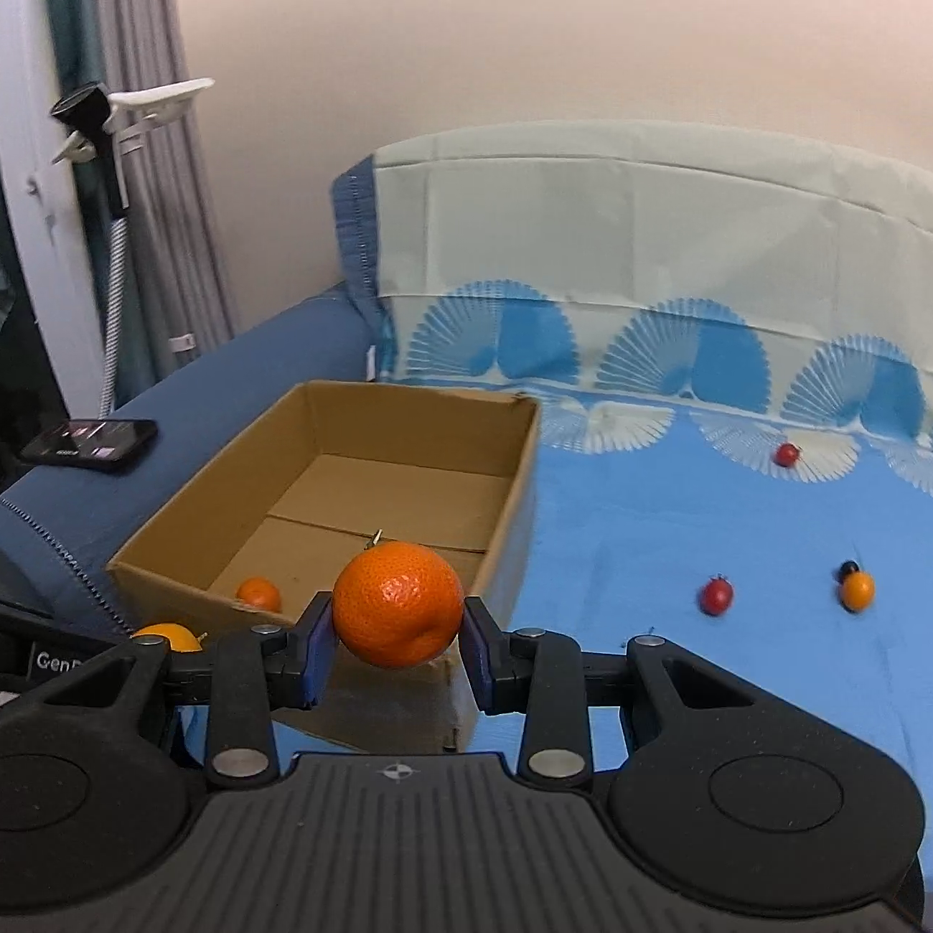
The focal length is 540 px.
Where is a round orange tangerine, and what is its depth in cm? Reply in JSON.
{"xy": [397, 606], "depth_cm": 12.4}
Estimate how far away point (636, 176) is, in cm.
61.5
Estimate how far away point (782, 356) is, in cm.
62.1
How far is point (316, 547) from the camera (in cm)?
53.8
